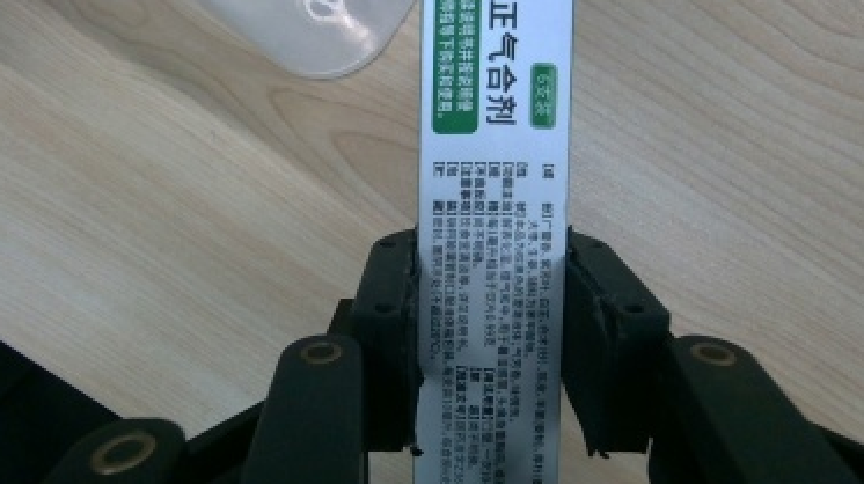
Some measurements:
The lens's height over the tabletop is 0.184m.
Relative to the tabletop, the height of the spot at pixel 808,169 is 0.000m.
